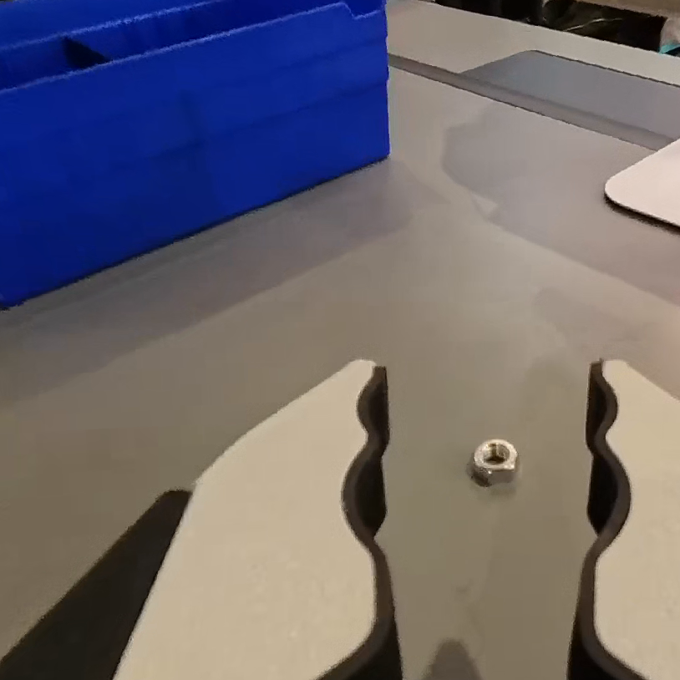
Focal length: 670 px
* **depth at the spot at (275, 538):** 9 centimeters
* **depth at the spot at (113, 459):** 30 centimeters
* **depth at the spot at (243, 20):** 62 centimeters
* **depth at the spot at (437, 159):** 49 centimeters
* **depth at the spot at (552, 185):** 43 centimeters
